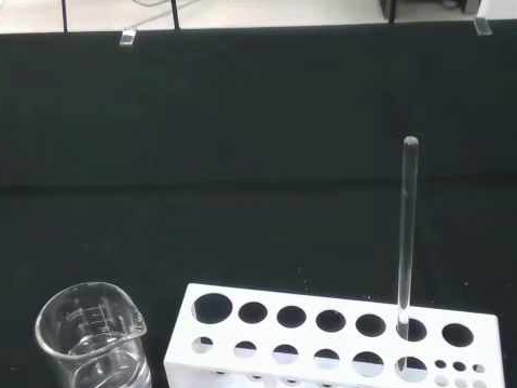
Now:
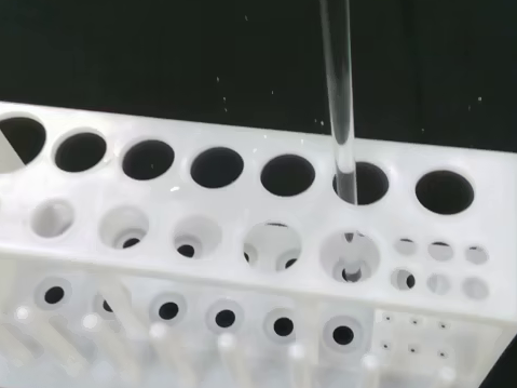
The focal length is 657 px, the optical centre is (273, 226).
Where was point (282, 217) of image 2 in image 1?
[370, 348]
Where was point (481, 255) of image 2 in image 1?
[481, 368]
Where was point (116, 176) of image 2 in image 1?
[275, 325]
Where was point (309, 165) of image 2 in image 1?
[381, 320]
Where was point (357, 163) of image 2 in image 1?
[409, 319]
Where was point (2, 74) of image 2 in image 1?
[158, 266]
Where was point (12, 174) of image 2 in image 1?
[217, 324]
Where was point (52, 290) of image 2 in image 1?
out of view
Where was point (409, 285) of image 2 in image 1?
[445, 384]
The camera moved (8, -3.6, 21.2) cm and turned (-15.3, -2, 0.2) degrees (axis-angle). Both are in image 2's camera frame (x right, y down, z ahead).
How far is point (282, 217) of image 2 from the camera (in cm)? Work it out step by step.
Same point in image 1: (370, 348)
Lens distortion: small
With the camera's turn undone = (370, 348) rotated by (15.3, 2, -0.2) degrees = (392, 171)
Parallax in x = 392 - 282 = 110 px
Pixels from centre = 392 - 273 = 119 px
Depth = (focal length * move right - pixels from centre * move ahead) / parallax = (657 * 8 - 119 * 21.2) / 110 = (5256 - 2522.8) / 110 = 2733.2 / 110 = 24.8 cm
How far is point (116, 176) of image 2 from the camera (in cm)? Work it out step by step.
Same point in image 1: (275, 325)
Lens distortion: small
With the camera's turn undone = (275, 325) rotated by (15.3, 2, -0.2) degrees = (298, 148)
Parallax in x = 298 - 116 = 182 px
Pixels from centre = 298 - 273 = 25 px
Depth = (focal length * move right - pixels from centre * move ahead) / parallax = (657 * 8 - 25 * 21.2) / 182 = (5256 - 530) / 182 = 4726 / 182 = 26.0 cm
